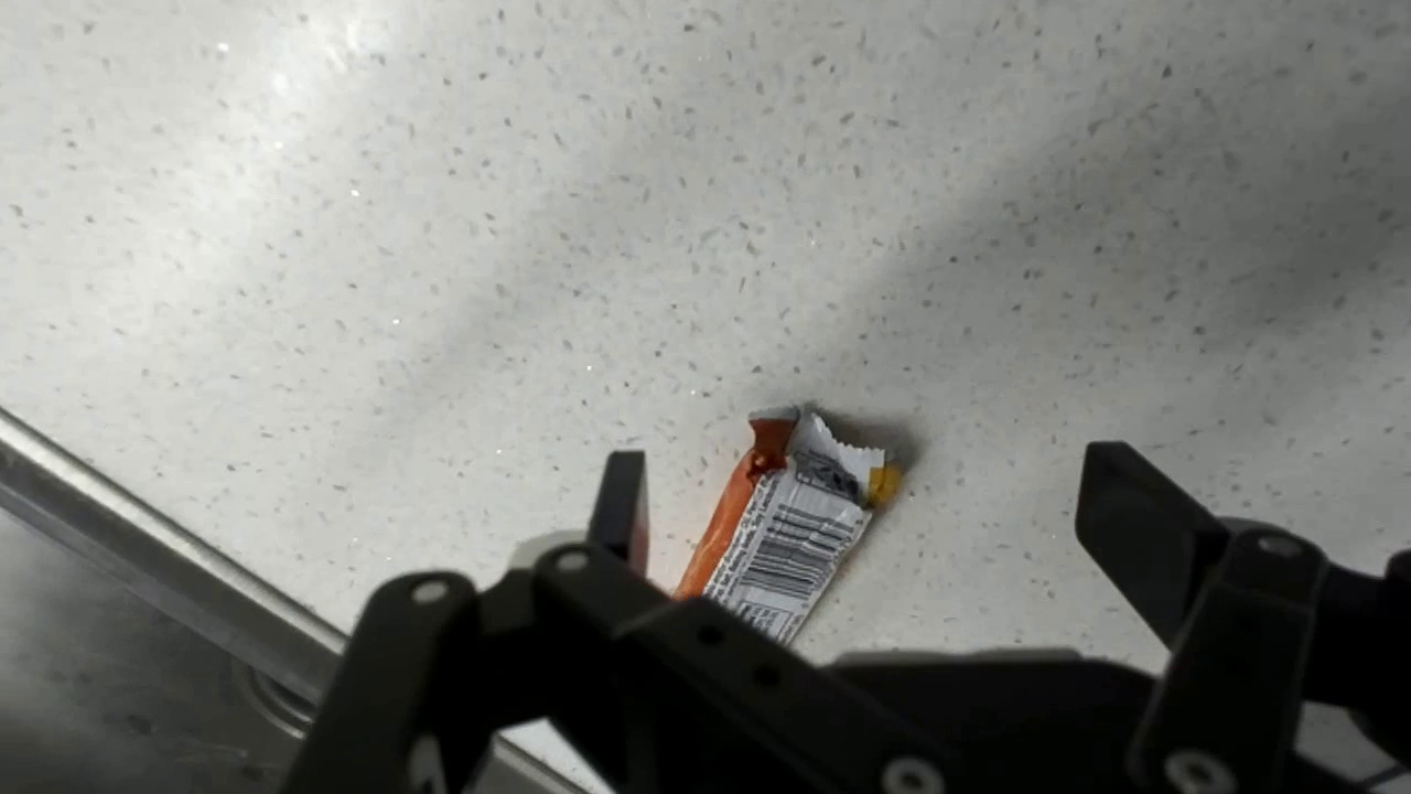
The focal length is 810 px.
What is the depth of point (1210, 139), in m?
0.193
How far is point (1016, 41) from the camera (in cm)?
18.8
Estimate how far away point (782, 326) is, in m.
0.227
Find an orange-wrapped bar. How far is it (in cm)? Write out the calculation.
Pixel: (785, 542)
Endpoints: (724, 493), (853, 549)
Apparent size = sqrt((853 - 724)**2 + (549 - 493)**2) = 141 px
Actual size ~ 4.4 cm
Depth = focal length * actual size / apparent size = 810 * 4.4 / 141 = 25.3 cm
